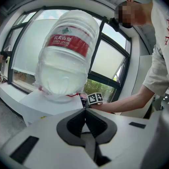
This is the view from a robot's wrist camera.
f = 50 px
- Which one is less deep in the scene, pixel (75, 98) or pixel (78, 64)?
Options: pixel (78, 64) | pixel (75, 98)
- pixel (78, 64)
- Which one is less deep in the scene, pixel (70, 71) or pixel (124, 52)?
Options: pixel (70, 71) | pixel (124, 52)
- pixel (70, 71)
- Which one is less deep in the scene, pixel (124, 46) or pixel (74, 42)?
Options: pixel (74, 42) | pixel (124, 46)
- pixel (74, 42)
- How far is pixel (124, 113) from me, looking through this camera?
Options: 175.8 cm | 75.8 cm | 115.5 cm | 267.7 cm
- 75.8 cm
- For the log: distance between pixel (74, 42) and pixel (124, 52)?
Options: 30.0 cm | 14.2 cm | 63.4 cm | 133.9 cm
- 133.9 cm
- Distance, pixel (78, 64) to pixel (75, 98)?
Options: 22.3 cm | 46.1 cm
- 22.3 cm
